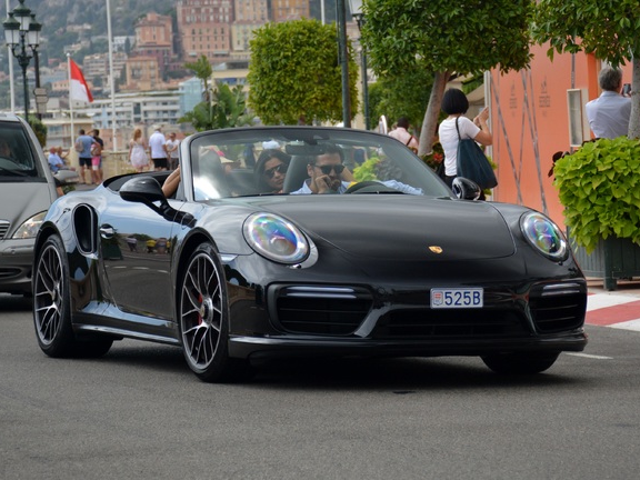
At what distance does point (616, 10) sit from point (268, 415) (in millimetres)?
8337

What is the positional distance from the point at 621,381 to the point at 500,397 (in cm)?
85

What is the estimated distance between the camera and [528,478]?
5250 millimetres

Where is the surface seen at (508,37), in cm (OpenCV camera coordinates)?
(262, -283, 2373)

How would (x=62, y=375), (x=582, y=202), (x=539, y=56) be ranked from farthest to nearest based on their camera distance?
(x=539, y=56) > (x=582, y=202) > (x=62, y=375)

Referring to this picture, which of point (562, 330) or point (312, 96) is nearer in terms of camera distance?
point (562, 330)

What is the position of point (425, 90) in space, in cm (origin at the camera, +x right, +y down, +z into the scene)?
(431, -613, 6985)

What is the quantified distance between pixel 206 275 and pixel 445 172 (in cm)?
912

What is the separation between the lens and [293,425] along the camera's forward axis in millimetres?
6591

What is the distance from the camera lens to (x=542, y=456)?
568cm

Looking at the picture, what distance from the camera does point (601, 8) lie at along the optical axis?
14399mm

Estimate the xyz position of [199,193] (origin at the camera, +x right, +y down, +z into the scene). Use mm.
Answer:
(-613, -235, 8676)

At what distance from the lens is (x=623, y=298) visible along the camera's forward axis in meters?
13.4

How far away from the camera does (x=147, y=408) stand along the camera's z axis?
7235 millimetres

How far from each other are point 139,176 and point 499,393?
306cm

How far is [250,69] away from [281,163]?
33.9m

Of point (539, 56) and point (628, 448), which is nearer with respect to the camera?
point (628, 448)

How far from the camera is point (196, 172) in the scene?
29.0 ft

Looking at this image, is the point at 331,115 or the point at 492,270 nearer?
the point at 492,270

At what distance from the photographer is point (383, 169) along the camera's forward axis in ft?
29.6

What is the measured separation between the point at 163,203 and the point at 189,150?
1.32ft

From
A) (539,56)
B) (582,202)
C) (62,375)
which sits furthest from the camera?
(539,56)

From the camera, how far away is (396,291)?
7.49 metres
